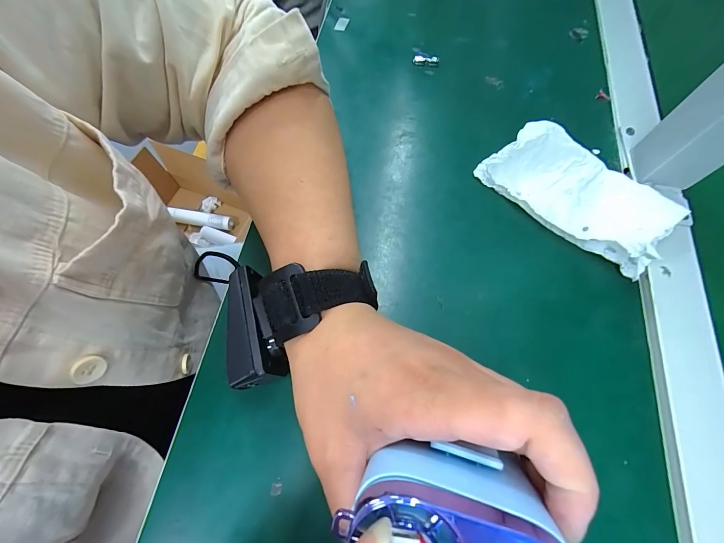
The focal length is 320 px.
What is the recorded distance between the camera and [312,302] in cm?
15.4

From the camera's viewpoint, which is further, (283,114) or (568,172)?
(568,172)

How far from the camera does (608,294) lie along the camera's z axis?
236 millimetres

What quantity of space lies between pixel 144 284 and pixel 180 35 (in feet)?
0.48

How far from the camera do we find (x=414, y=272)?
9.52 inches

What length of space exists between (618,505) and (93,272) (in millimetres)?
311

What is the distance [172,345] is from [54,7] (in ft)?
0.63

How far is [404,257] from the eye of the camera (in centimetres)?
24.6

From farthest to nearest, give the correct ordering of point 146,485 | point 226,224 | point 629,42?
1. point 226,224
2. point 629,42
3. point 146,485

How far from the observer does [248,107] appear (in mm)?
197

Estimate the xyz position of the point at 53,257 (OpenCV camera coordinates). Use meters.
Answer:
(-0.142, -0.007, 0.149)

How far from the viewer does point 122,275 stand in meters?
0.17

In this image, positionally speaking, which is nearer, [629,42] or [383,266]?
[383,266]

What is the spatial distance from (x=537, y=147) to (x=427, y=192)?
3.71 inches

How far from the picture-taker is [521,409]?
0.10 meters

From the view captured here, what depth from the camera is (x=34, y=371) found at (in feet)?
0.50

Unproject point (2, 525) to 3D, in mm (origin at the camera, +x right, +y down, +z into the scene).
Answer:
(-153, 108, 138)

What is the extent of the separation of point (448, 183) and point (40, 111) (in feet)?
0.81

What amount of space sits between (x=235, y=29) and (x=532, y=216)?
0.820 ft

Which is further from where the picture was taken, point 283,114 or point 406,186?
point 406,186

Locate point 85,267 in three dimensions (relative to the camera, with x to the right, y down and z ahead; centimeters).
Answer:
(-13.2, -0.2, 15.5)

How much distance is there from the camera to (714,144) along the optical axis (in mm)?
221

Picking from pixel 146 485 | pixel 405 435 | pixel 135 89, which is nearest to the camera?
pixel 405 435
